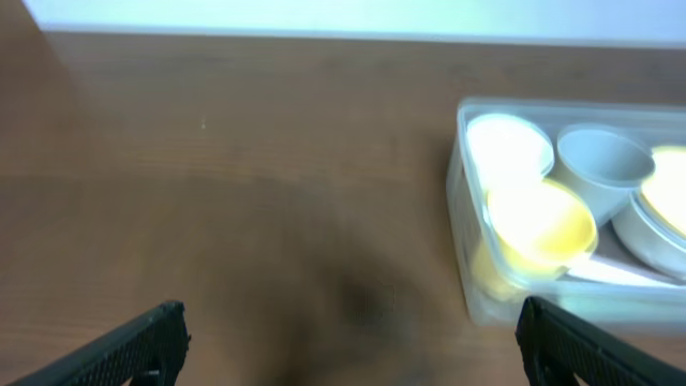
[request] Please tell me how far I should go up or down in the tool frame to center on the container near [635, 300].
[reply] down 3.6 inches
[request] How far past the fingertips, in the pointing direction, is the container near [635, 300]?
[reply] 4.1 inches
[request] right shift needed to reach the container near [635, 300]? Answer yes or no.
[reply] yes
